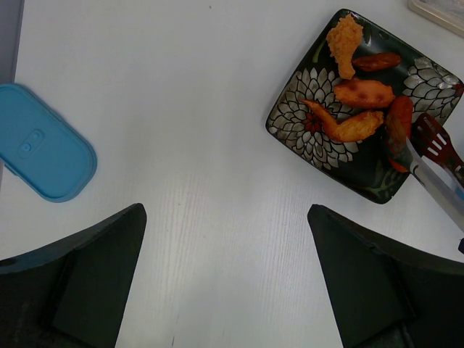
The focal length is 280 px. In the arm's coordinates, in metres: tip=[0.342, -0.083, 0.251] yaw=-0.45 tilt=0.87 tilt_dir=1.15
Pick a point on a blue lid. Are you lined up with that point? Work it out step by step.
Blue lid: pixel (42, 150)
Going straight down, the gripper lands at: (236, 192)
Gap right in the image ≈ -0.275 m
Gap up in the image ≈ 0.055 m
Image right, in the arm's axes = (cos(yaw), sin(yaw)) = (cos(-0.45), sin(-0.45)) = (0.900, -0.435)
Image up, in the arm's axes = (-sin(yaw), cos(yaw)) = (0.435, 0.900)
Move = gap right × image right + gap up × image up = -0.275 × (0.900, -0.435) + 0.055 × (0.435, 0.900) = (-0.224, 0.169) m
New position = tip + move = (0.342, -0.083) + (-0.224, 0.169) = (0.118, 0.086) m
Distance to move = √((-0.224)² + 0.169²) = 0.281 m
Lined up (within 0.02 m)? 0.281 ≥ 0.02, so no
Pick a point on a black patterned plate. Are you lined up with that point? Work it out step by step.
Black patterned plate: pixel (358, 164)
Going straight down, the gripper lands at: (236, 192)
Gap right in the image ≈ 0.161 m
Gap up in the image ≈ 0.039 m
Image right, in the arm's axes = (cos(yaw), sin(yaw)) = (cos(-0.45), sin(-0.45)) = (0.900, -0.435)
Image up, in the arm's axes = (-sin(yaw), cos(yaw)) = (0.435, 0.900)
Move = gap right × image right + gap up × image up = 0.161 × (0.900, -0.435) + 0.039 × (0.435, 0.900) = (0.162, -0.035) m
New position = tip + move = (0.342, -0.083) + (0.162, -0.035) = (0.504, -0.118) m
Distance to move = √(0.162² + (-0.035)²) = 0.166 m
Lined up (within 0.02 m)? 0.166 ≥ 0.02, so no
